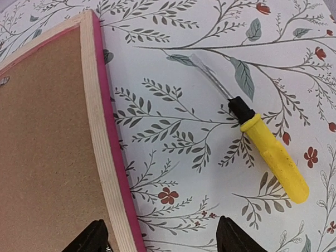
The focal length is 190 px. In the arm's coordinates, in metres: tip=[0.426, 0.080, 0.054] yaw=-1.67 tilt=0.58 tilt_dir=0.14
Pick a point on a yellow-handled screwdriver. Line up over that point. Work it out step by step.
Yellow-handled screwdriver: pixel (269, 156)
Going straight down, the gripper lands at: (170, 207)
Offset right in the picture ≈ 0.075 m
Offset up in the picture ≈ 0.037 m
Picture right, in the arm's axes = (cos(yaw), sin(yaw)) = (cos(-1.67), sin(-1.67)) = (-0.099, -0.995)
Picture up, in the arm's axes = (-sin(yaw), cos(yaw)) = (0.995, -0.099)
Move = offset right × picture right + offset up × picture up = 0.075 × (-0.099, -0.995) + 0.037 × (0.995, -0.099) = (0.029, -0.078) m
Goal = tip + move = (0.426, 0.080) + (0.029, -0.078) = (0.455, 0.002) m
Distance to move = √(0.029² + (-0.078)²) = 0.083 m
Lined up already (within 0.02 m)? 0.083 ≥ 0.02, so no
